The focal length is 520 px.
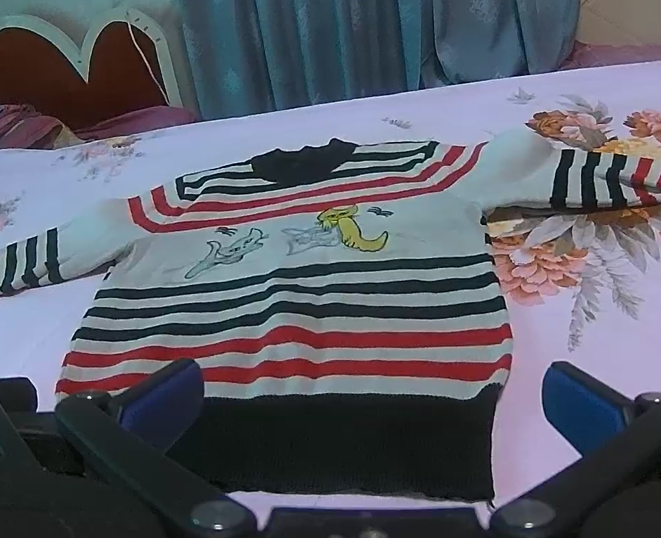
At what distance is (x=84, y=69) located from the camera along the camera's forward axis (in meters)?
1.92

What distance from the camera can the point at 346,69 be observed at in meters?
1.86

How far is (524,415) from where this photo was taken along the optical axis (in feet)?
1.19

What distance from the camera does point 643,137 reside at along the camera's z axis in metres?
0.67

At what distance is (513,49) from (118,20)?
155.9 centimetres

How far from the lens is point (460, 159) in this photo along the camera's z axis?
2.270 ft

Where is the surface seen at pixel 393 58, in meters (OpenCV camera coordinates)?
(0.232, -0.803, 1.873)

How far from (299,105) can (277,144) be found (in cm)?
121.0

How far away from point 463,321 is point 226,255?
289mm

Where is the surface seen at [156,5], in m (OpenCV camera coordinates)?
(-0.710, -1.019, 1.801)

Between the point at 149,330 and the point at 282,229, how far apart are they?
20.5 centimetres

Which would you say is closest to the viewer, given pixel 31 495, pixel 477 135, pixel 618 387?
pixel 31 495

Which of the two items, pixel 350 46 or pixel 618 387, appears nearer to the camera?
pixel 618 387

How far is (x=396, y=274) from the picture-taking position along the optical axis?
51.9 centimetres

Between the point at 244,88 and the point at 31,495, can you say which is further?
the point at 244,88

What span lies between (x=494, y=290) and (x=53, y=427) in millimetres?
442

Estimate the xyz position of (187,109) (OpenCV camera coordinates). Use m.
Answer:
(-0.594, -0.643, 2.021)

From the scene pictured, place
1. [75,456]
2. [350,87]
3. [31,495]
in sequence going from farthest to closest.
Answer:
[350,87]
[75,456]
[31,495]

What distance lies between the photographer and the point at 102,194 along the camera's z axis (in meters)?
0.81

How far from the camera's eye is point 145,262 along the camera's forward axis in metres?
0.61

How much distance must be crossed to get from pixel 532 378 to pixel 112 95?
2084 mm

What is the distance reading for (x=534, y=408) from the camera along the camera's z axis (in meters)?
0.37
